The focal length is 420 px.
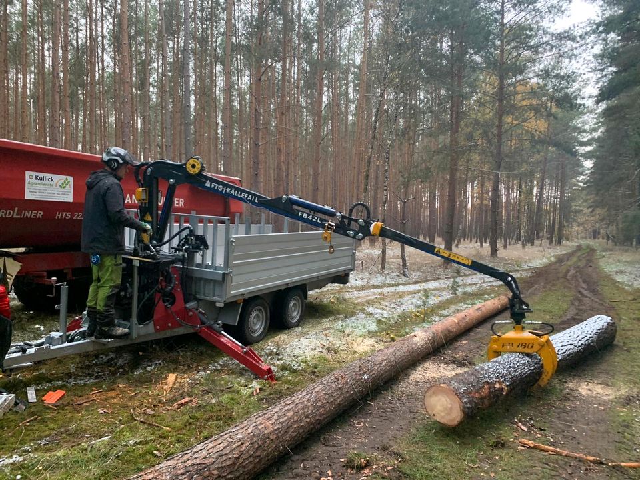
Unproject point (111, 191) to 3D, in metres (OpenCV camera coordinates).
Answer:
(-2.05, -0.48, 4.12)

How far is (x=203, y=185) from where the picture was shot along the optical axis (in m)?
5.05

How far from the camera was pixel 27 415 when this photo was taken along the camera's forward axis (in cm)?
376

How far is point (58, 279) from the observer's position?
6.82 m

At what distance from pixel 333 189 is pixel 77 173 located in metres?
16.7

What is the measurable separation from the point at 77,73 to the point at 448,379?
21.6 meters

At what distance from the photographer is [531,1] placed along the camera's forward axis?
1562cm

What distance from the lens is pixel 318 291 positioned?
1015 cm

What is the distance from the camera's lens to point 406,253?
21.2 m

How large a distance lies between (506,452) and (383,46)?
14.4m

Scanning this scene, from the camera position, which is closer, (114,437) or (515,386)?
(114,437)

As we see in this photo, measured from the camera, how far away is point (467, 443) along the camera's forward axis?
142 inches

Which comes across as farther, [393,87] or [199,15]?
[199,15]

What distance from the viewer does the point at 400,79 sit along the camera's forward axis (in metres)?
14.1

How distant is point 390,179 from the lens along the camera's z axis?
30.1 metres

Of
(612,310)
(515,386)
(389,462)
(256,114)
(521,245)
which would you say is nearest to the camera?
(389,462)

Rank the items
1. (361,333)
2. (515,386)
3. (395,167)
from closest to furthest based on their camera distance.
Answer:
(515,386) < (361,333) < (395,167)

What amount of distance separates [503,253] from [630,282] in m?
10.9

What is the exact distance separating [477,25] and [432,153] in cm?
465

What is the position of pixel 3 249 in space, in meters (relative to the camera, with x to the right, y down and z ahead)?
(-4.66, 0.14, 6.16)

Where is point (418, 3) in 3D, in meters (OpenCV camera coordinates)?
(3.26, -7.84, 13.91)

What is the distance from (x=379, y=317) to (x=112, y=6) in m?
19.1

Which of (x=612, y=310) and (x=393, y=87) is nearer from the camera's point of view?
(x=612, y=310)
